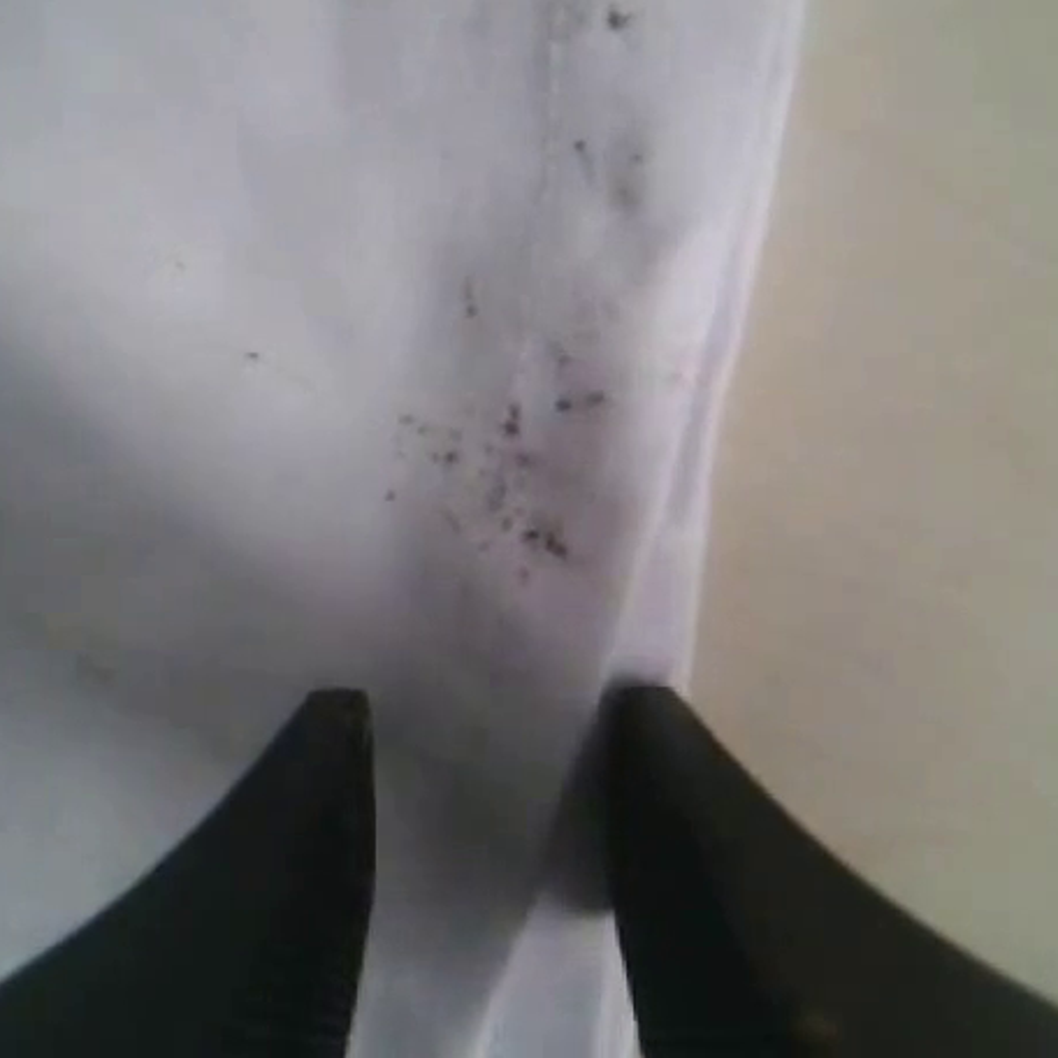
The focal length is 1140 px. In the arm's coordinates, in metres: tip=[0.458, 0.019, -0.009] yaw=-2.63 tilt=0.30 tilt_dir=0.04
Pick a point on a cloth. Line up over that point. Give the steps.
Cloth: pixel (244, 321)
Spot straight below the gripper: (514, 749)
Gap right in the picture ≈ -0.033 m
Gap up in the picture ≈ 0.045 m
Picture right, in the arm's axes = (cos(yaw), sin(yaw)) = (cos(-2.63), sin(-2.63)) = (-0.872, -0.490)
Picture up, in the arm's axes = (-sin(yaw), cos(yaw)) = (0.490, -0.872)
Move = gap right × picture right + gap up × picture up = -0.033 × (-0.872, -0.490) + 0.045 × (0.490, -0.872) = (0.051, -0.023) m
New position = tip + move = (0.458, 0.019) + (0.051, -0.023) = (0.509, -0.004) m
Distance to move = √(0.051² + (-0.023)²) = 0.056 m
Lined up before the move (within 0.02 m)? 0.056 ≥ 0.02, so no
